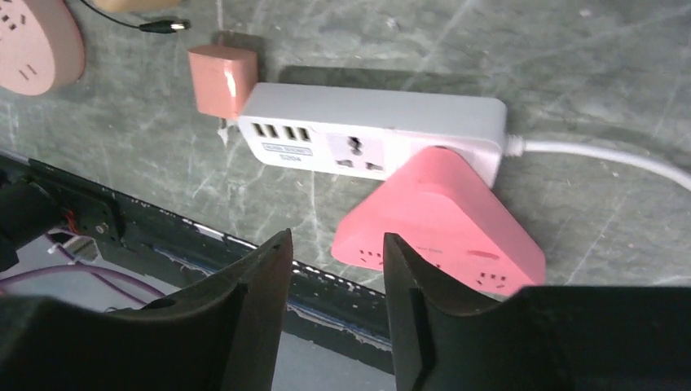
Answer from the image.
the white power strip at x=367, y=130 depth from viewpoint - 7.9 inches
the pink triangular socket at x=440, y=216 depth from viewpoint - 7.6 inches
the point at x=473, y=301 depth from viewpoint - 2.9 inches
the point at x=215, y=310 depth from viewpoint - 2.6 inches
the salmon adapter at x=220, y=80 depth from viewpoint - 9.1 inches
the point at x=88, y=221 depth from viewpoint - 16.0 inches
